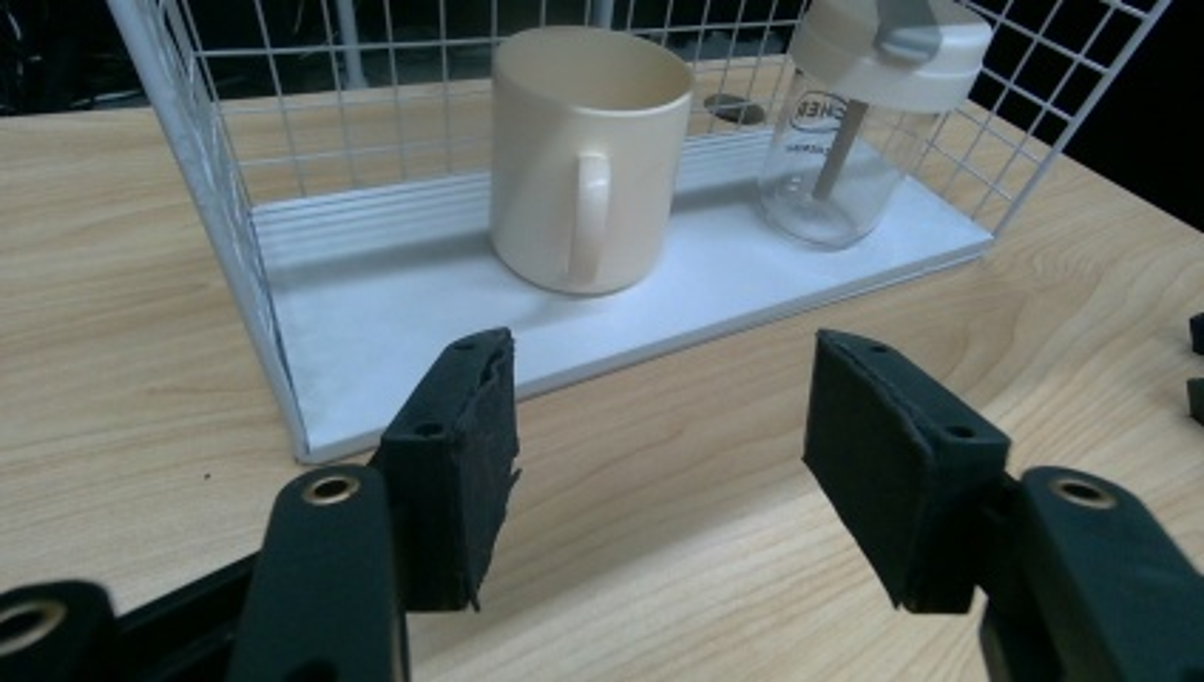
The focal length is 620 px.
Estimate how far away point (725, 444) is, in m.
0.26
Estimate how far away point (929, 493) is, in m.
0.07
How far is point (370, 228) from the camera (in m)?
0.30
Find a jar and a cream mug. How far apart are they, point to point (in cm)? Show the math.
Jar: at (887, 66), depth ≈ 25.6 cm
Cream mug: at (592, 86), depth ≈ 26.9 cm
Gap across the image ≈ 12.4 cm
Depth gap = 26.9 - 25.6 = 1.3 cm
Straight-line distance = √(gap across the image² + depth gap²) = √(12.4² + 1.3²) = 12.5 cm
